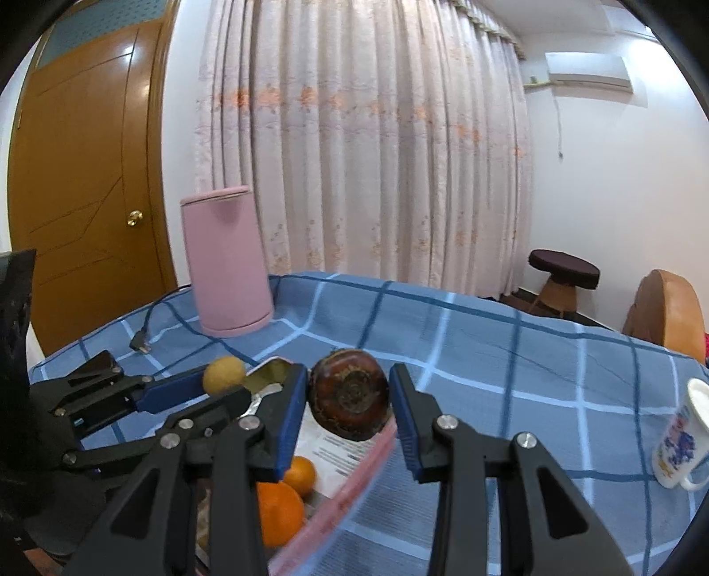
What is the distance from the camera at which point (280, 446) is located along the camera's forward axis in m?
0.070

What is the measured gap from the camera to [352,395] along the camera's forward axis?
11.3 cm

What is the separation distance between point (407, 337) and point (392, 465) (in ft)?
0.618

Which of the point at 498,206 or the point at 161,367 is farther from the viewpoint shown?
the point at 498,206

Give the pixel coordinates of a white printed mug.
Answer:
(680,434)

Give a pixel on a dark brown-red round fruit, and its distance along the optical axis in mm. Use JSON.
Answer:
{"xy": [349, 395], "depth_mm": 112}

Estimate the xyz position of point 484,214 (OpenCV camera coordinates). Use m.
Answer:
(0.972, -0.633, 1.670)

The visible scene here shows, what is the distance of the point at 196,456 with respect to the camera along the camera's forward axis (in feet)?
0.210

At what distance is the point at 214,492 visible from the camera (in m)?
0.048

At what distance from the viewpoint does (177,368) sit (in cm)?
31.9

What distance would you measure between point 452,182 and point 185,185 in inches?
54.15

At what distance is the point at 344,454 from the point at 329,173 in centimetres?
109.2

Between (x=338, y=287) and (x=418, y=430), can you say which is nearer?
(x=418, y=430)

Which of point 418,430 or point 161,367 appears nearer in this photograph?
point 418,430

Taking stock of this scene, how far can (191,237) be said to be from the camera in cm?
34.7

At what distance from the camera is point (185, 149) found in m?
0.797

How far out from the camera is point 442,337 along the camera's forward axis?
34.4 centimetres

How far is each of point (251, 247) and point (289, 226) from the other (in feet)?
2.346

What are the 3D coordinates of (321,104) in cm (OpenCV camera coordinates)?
(-10.8, -84.3, 92.2)
